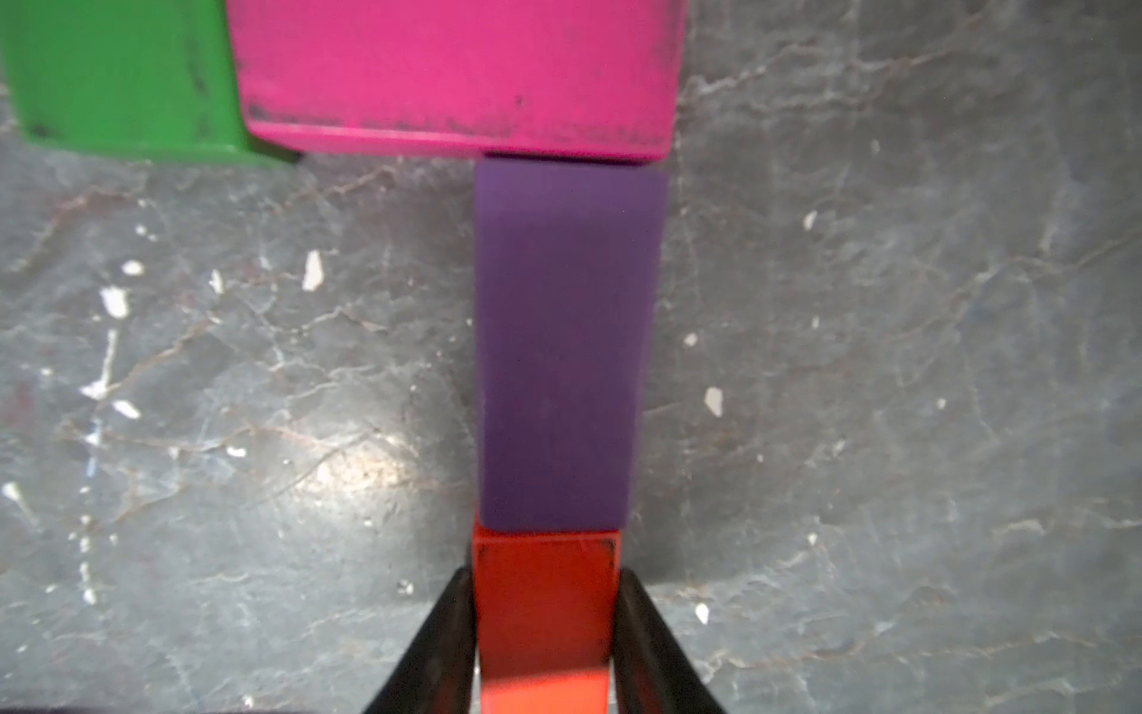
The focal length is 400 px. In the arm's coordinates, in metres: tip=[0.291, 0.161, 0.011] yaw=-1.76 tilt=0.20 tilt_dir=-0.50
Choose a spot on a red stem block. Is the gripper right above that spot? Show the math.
Red stem block: pixel (543, 613)
Spot straight below the gripper: (552, 586)
Offset right in the image: about -0.003 m
Offset up in the image: about 0.006 m (as if seen from straight overhead; perspective puts the point's pixel below the landing spot)
Image right, in the arm's axes = (cos(yaw), sin(yaw)) = (cos(-1.76), sin(-1.76)) = (-0.188, -0.982)
Image up, in the arm's axes = (-sin(yaw), cos(yaw)) = (0.982, -0.188)
Move = offset right * image right + offset up * image up = -0.003 * (-0.188, -0.982) + 0.006 * (0.982, -0.188) = (0.006, 0.002) m
Goal = tip + move = (0.291, 0.161) + (0.006, 0.002) = (0.297, 0.163) m
Length of the move = sqrt(0.006^2 + 0.002^2) = 0.006 m
Lined up (within 0.02 m)? 0.006 < 0.02, so yes
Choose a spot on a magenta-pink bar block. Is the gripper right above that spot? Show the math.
Magenta-pink bar block: pixel (457, 68)
Spot straight below the gripper: (552, 586)
Offset right in the image: about -0.015 m
Offset up in the image: about 0.095 m
Image right, in the arm's axes = (cos(yaw), sin(yaw)) = (cos(-1.76), sin(-1.76)) = (-0.188, -0.982)
Image up, in the arm's axes = (-sin(yaw), cos(yaw)) = (0.982, -0.188)
Move = offset right * image right + offset up * image up = -0.015 * (-0.188, -0.982) + 0.095 * (0.982, -0.188) = (0.096, -0.003) m
Goal = tip + move = (0.291, 0.161) + (0.096, -0.003) = (0.387, 0.158) m
Length of the move = sqrt(0.096^2 + (-0.003)^2) = 0.096 m
Lined up (within 0.02 m)? 0.096 >= 0.02, so no
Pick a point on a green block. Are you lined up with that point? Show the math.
Green block: pixel (123, 75)
Spot straight below the gripper: (552, 586)
Offset right in the image: about -0.057 m
Offset up in the image: about 0.093 m
Image right, in the arm's axes = (cos(yaw), sin(yaw)) = (cos(-1.76), sin(-1.76)) = (-0.188, -0.982)
Image up, in the arm's axes = (-sin(yaw), cos(yaw)) = (0.982, -0.188)
Move = offset right * image right + offset up * image up = -0.057 * (-0.188, -0.982) + 0.093 * (0.982, -0.188) = (0.102, 0.038) m
Goal = tip + move = (0.291, 0.161) + (0.102, 0.038) = (0.393, 0.199) m
Length of the move = sqrt(0.102^2 + 0.038^2) = 0.109 m
Lined up (within 0.02 m)? 0.109 >= 0.02, so no
